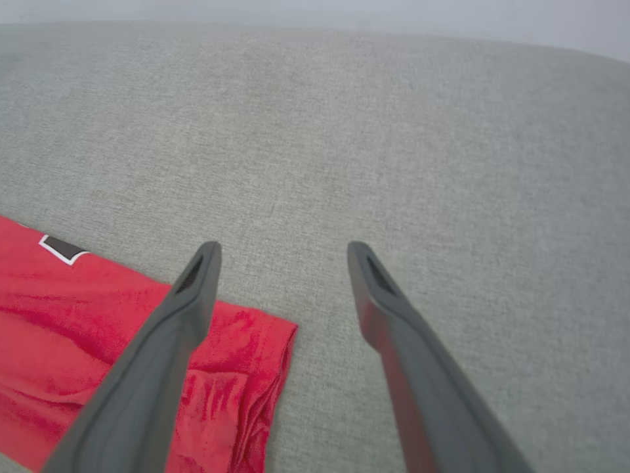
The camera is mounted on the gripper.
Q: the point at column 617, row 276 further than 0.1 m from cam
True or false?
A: True
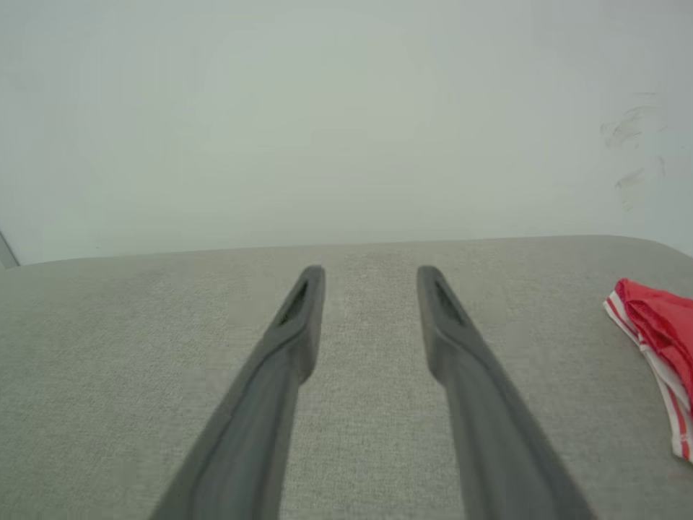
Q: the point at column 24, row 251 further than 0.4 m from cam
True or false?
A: True
